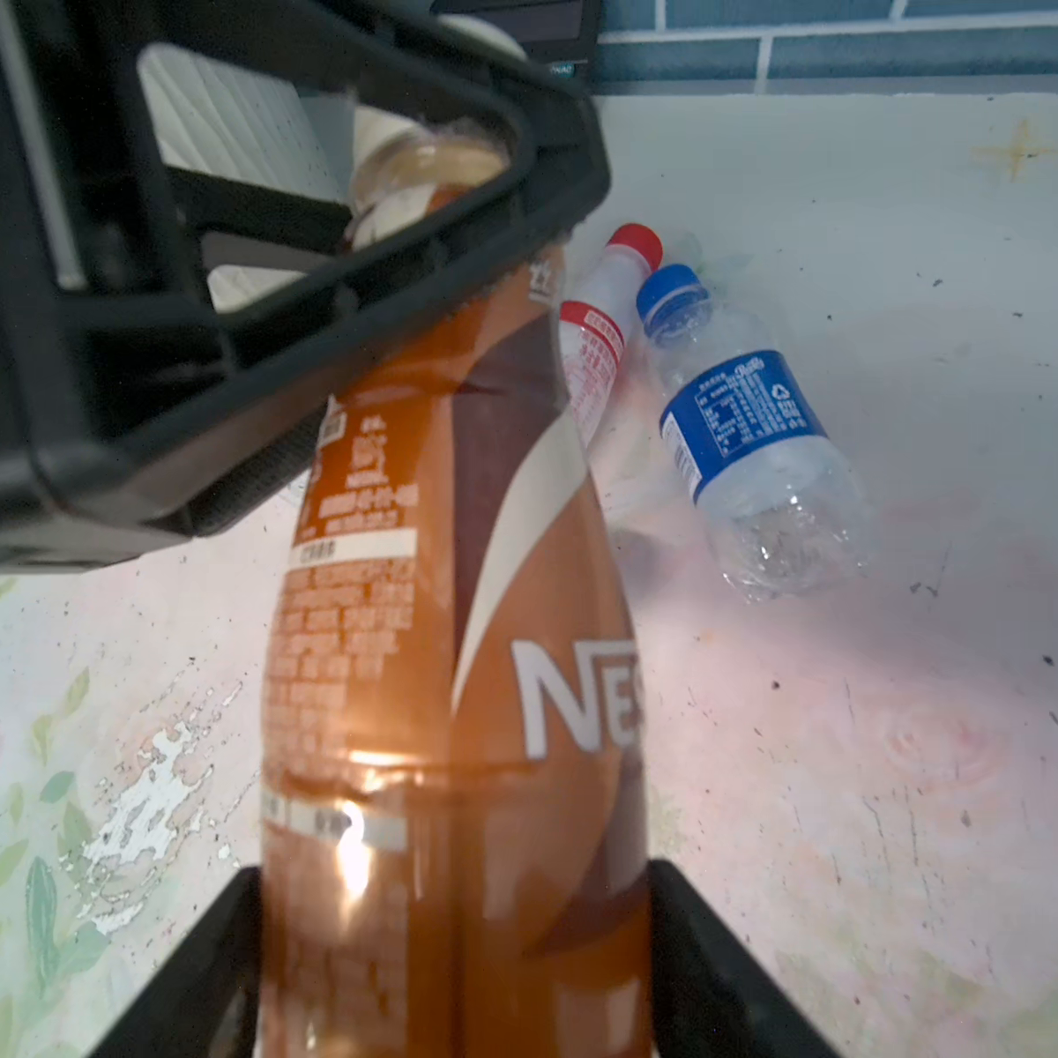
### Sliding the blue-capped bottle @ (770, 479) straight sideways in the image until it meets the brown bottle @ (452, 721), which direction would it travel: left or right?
left

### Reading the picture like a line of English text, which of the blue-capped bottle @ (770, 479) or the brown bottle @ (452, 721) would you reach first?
the brown bottle

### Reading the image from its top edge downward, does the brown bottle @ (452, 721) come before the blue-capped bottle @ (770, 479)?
no

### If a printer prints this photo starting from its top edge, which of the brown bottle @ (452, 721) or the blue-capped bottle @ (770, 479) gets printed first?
the blue-capped bottle

